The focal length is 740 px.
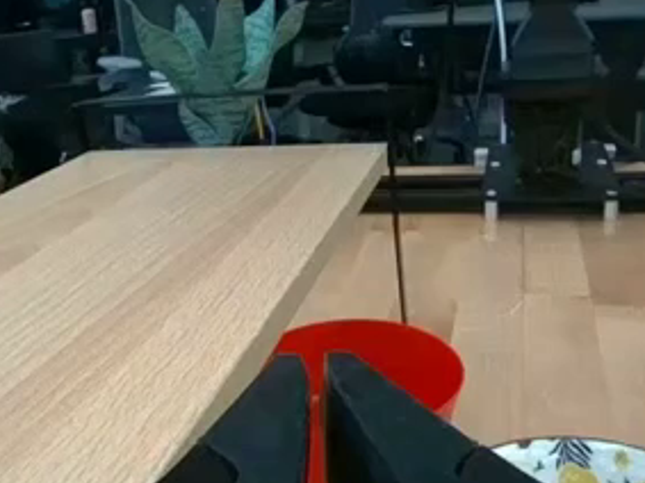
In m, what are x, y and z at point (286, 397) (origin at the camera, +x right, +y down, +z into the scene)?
(-0.005, 0.018, 0.087)

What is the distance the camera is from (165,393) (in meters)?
0.194

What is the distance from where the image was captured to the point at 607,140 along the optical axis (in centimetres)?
75.2

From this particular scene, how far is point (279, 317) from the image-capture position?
25.1 centimetres

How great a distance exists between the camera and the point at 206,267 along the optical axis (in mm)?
277

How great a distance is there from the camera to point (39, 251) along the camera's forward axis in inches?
12.27

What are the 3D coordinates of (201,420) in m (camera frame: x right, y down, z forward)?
(-0.032, 0.047, 0.189)

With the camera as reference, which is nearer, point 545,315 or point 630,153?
point 545,315

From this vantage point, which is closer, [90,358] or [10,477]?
[10,477]

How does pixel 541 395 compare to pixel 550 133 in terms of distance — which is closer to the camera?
pixel 541 395

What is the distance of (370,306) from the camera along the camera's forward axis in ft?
1.880

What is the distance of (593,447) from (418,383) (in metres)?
0.123

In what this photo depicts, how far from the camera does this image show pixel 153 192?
1.282ft

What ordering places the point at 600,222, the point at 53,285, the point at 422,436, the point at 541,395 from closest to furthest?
the point at 422,436, the point at 53,285, the point at 541,395, the point at 600,222

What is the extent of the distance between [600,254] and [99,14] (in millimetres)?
3355

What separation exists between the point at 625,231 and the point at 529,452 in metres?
0.438

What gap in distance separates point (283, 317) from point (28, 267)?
0.114 m

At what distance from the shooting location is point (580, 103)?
0.708 meters

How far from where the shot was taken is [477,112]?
0.799 meters

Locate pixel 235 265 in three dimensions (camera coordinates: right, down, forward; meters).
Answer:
(-0.033, 0.009, 0.276)

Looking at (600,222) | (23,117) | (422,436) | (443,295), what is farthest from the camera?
(23,117)

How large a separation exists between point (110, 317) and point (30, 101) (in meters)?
2.786

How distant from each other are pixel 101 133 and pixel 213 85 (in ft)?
0.613
